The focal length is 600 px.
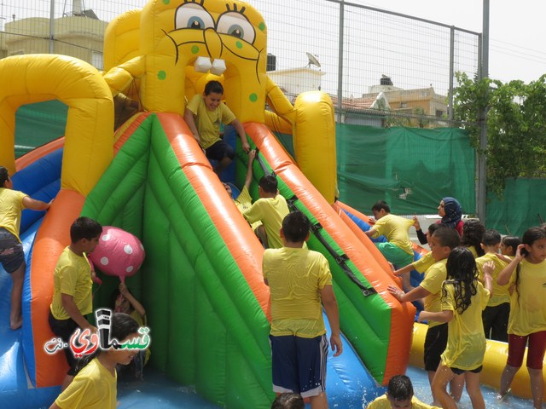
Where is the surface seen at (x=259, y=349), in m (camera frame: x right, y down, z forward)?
(-0.09, 0.97, 4.02)

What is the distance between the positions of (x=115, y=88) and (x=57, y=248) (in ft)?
5.92

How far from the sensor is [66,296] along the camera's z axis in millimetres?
4023

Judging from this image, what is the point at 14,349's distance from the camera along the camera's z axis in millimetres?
4430

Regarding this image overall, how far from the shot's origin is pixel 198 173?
5.02 meters

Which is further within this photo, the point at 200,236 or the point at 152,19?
the point at 152,19

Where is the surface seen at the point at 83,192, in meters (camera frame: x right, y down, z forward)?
(-1.64, -0.11, 5.21)

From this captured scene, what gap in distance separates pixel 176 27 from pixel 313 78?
11.9ft

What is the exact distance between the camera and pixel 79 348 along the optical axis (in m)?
3.63

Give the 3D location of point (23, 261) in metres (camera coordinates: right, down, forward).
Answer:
(-1.94, 0.44, 4.68)

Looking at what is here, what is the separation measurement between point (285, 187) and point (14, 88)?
8.69 ft

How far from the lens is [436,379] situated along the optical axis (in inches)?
157

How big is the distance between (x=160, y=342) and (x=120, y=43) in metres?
4.08

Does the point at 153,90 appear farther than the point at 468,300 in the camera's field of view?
Yes

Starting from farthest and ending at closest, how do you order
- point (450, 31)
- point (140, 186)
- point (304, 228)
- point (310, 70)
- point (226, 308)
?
point (450, 31), point (310, 70), point (140, 186), point (226, 308), point (304, 228)

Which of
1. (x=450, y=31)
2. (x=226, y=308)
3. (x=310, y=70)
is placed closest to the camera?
(x=226, y=308)

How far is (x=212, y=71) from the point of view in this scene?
6137mm

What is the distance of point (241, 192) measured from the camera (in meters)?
5.85

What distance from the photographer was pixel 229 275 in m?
4.30

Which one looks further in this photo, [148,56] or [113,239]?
[148,56]

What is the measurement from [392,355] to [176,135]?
2678 mm

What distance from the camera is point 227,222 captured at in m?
4.57

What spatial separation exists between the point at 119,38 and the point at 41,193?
2660 mm
